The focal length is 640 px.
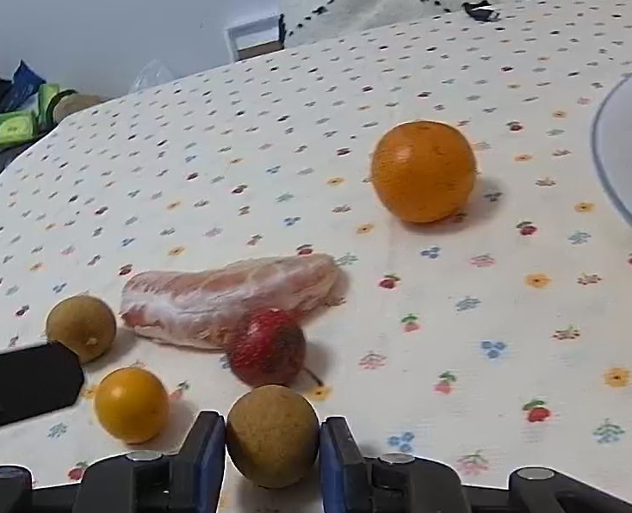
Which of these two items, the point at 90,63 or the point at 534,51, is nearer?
the point at 534,51

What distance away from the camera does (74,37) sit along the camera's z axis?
1748 mm

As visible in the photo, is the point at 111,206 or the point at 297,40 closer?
the point at 111,206

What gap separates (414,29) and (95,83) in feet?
5.170

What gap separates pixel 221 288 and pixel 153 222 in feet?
0.393

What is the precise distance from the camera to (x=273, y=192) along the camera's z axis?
12.26 inches

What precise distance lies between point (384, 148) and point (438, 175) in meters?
0.024

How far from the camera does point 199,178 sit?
0.350 m

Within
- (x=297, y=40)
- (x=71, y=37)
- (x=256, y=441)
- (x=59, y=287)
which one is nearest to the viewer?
(x=256, y=441)

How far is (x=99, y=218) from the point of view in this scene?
34.7 centimetres

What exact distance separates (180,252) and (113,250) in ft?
0.147

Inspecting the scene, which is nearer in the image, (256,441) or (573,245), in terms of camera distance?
(256,441)

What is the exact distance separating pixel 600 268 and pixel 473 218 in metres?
0.059

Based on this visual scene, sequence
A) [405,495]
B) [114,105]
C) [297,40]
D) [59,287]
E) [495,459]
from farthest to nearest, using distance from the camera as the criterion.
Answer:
1. [297,40]
2. [114,105]
3. [59,287]
4. [495,459]
5. [405,495]

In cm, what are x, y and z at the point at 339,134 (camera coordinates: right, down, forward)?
(1.3, -6.6, 34.7)

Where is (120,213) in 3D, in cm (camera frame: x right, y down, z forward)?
(-10.8, -2.5, 34.5)

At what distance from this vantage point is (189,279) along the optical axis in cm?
22.8

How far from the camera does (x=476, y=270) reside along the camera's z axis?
0.218 m

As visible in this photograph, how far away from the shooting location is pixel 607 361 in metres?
0.169

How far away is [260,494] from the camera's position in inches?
6.48

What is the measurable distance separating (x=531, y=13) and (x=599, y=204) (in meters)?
0.284

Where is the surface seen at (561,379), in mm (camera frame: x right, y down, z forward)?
(69, 34, 169)

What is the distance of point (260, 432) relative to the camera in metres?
0.131
